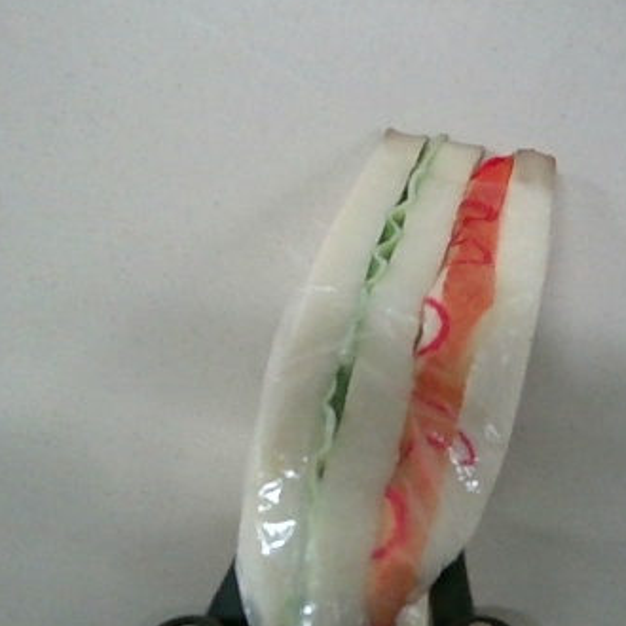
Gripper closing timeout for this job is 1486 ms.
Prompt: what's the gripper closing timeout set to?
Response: 1486 ms

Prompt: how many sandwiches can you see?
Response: There is one sandwich in view.

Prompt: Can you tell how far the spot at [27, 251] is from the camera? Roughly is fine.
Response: 8 in

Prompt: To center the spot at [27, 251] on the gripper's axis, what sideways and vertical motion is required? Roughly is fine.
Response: Left 4 in; up 3 in

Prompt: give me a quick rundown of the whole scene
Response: A wrapped sandwich with green and orange-red fillings stands out against a plain pale grey surface. Dark gripper parts show at the bottom edge, on either side of its lower end. Nothing else is around it.

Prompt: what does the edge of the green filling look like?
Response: It has a wavy, ruffled light green edge.

